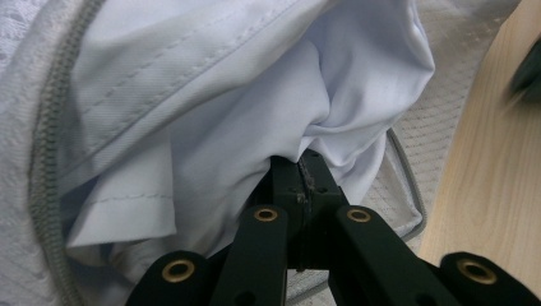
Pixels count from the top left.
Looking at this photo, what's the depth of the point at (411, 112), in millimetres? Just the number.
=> 190
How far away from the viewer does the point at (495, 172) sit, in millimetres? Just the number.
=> 178
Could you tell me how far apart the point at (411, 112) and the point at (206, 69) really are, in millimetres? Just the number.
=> 169
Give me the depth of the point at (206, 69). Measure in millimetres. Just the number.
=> 64
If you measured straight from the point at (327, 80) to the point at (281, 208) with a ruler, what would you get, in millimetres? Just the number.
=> 60
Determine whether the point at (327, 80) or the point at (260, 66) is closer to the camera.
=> point at (260, 66)
